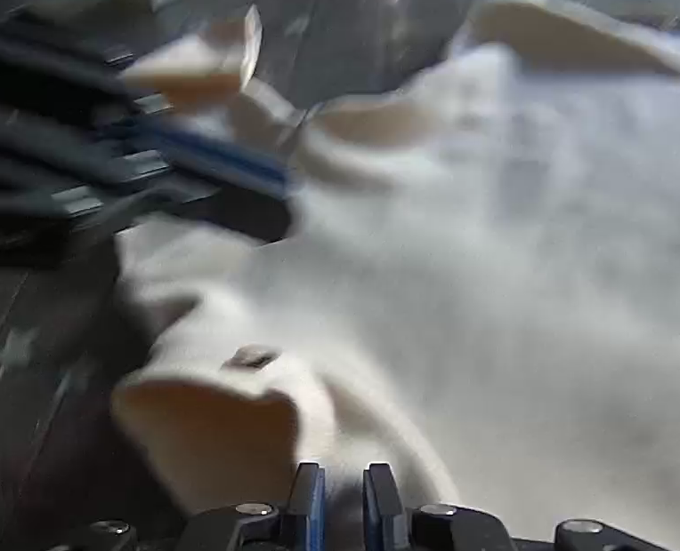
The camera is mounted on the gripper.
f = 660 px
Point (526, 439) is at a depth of 0.188 metres.
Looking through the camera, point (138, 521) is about 0.196 metres away.
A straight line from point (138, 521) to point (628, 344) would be 0.171 metres long.
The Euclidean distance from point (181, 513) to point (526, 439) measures 0.104 metres.
